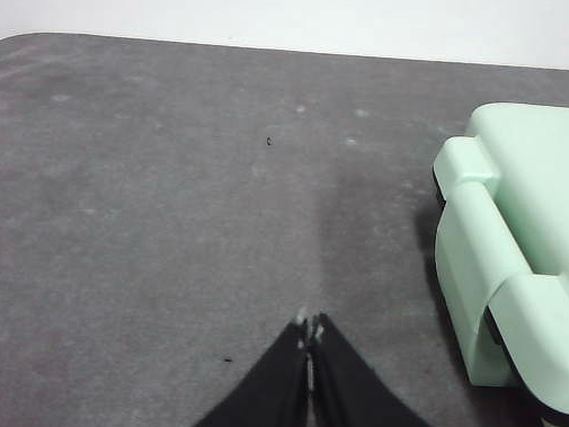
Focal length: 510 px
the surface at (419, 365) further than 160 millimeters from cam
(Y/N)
Y.
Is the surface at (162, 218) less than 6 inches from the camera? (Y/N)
N.
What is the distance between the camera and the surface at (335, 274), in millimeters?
315 millimeters.
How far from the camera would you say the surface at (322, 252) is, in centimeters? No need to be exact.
33 centimeters.
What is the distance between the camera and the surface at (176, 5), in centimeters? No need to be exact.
65 centimeters.
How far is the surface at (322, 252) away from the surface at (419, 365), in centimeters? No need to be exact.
10 centimeters.
